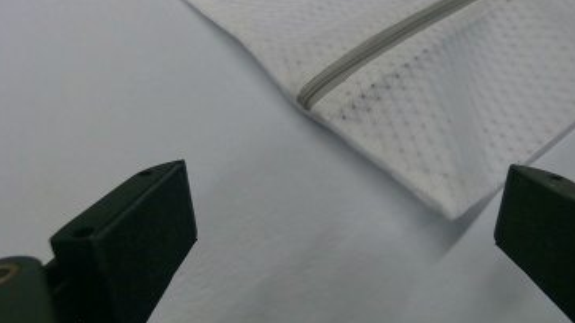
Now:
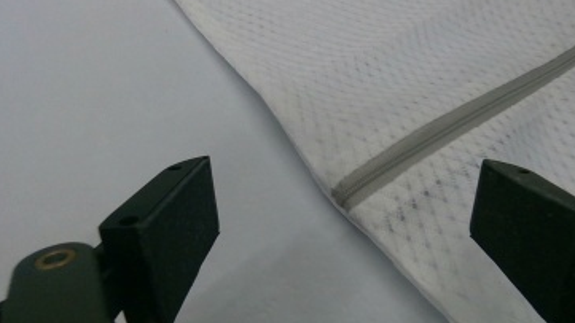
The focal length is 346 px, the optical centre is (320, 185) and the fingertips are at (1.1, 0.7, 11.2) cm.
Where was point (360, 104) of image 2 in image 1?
[320, 30]
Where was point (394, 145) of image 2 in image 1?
[346, 55]
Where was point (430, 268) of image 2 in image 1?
[380, 141]
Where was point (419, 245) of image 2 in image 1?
[367, 124]
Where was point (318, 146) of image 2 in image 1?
[284, 66]
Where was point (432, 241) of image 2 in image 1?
[377, 119]
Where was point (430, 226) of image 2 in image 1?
[376, 109]
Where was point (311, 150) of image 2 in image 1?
[278, 70]
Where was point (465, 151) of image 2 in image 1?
[408, 50]
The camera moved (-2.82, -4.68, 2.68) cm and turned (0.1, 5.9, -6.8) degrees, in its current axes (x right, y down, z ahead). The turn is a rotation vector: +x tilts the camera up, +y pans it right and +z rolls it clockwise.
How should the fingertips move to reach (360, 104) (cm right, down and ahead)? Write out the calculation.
Same point in image 1: (320, 30)
Lens distortion: small
Corrected for the turn = (320, 30) rotated by (-0.1, -5.9, 6.8) degrees = (303, 29)
Disparity in y = 29 − 104 = -75 px
Pixels from centre = 29 − 185 = -156 px
Depth = (focal length × move down − pixels from centre × move ahead) ÷ disparity = (346 × (-4.68) − (-156) × 2.68) ÷ (-75) = (-1619.28 − (-418.08)) ÷ (-75) = -1201.2 ÷ (-75) = 16.0 cm
Right of the camera = (x − centre x) × depth ÷ focal length = (360 − 320) × 16.0 ÷ 346 = 1.8 cm
Down from the camera = (y − centre y) × depth ÷ focal length = (104 − 185) × 16.0 ÷ 346 = -3.7 cm
Offset = (right, down, depth) − fingertips = (1.8, -3.7, 16.0) − (1.1, 0.7, 11.2) = (0.7, -4.4, 4.8) cm
Between the fingers? no
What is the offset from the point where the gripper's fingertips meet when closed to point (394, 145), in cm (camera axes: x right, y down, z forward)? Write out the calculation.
Same point in image 1: (346, 55)
Lens distortion: small
Corrected for the turn = (346, 55) rotated by (-0.1, -5.9, 6.8) degrees = (325, 58)
Disparity in y = 58 − 145 = -87 px
Pixels from centre = 58 − 185 = -127 px
Depth = (focal length × move down − pixels from centre × move ahead) ÷ disparity = (346 × (-4.68) − (-127) × 2.68) ÷ (-87) = (-1619.28 − (-340.36)) ÷ (-87) = -1278.92 ÷ (-87) = 14.7 cm
Right of the camera = (x − centre x) × depth ÷ focal length = (394 − 320) × 14.7 ÷ 346 = 3.1 cm
Down from the camera = (y − centre y) × depth ÷ focal length = (145 − 185) × 14.7 ÷ 346 = -1.7 cm
Offset = (right, down, depth) − fingertips = (3.1, -1.7, 14.7) − (1.1, 0.7, 11.2) = (2.0, -2.4, 3.5) cm
Between the fingers? no
